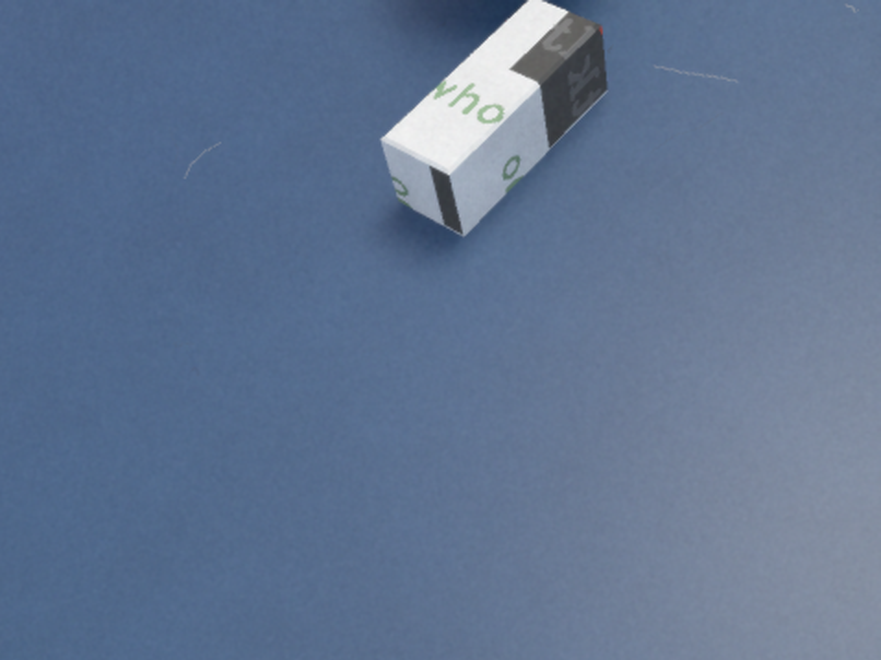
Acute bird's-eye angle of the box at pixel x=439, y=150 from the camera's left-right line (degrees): 49
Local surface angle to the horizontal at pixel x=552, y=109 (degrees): 90
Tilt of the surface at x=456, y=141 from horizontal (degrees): 0
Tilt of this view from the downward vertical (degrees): 38
